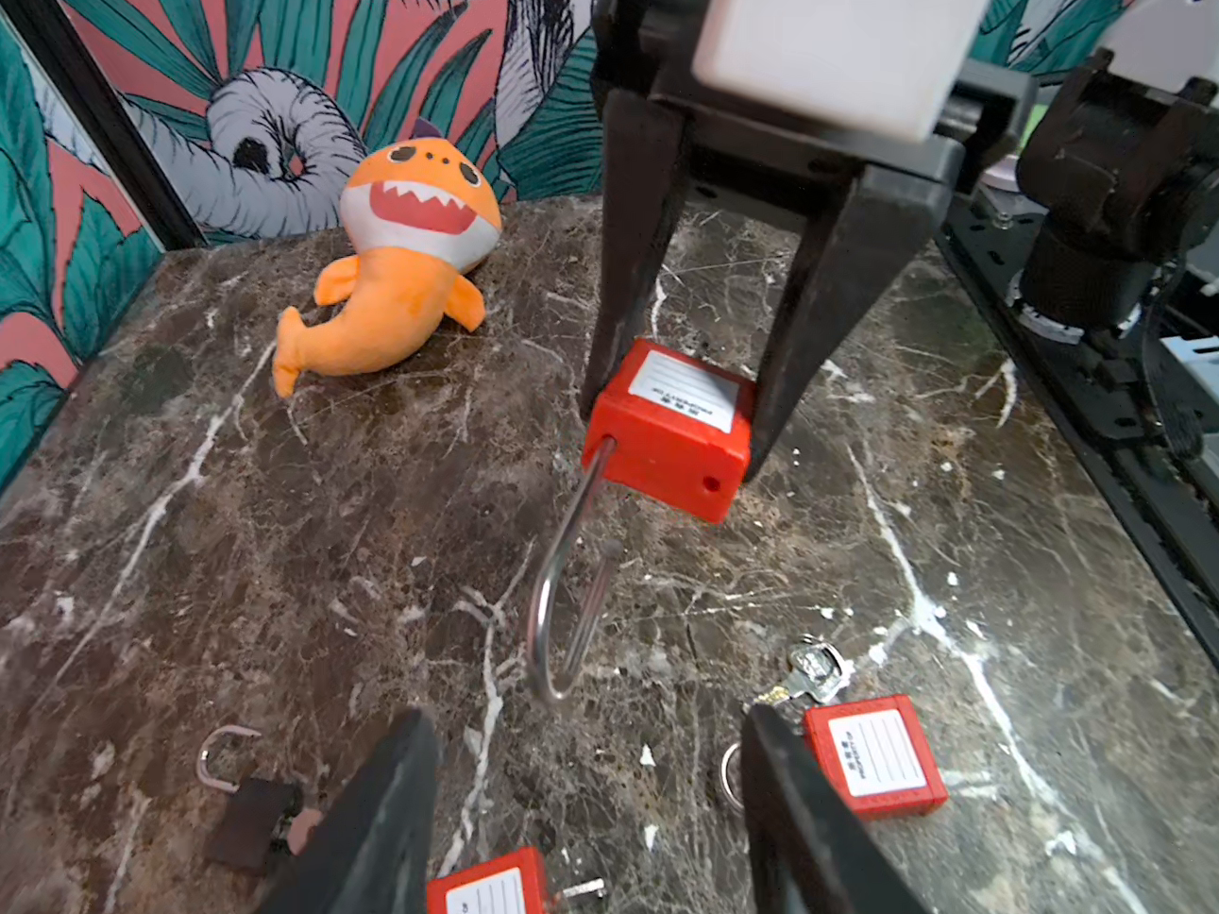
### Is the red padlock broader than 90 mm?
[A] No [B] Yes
[A] No

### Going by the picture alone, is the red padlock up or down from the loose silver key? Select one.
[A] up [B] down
[A] up

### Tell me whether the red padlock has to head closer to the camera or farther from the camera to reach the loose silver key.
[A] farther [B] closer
[A] farther

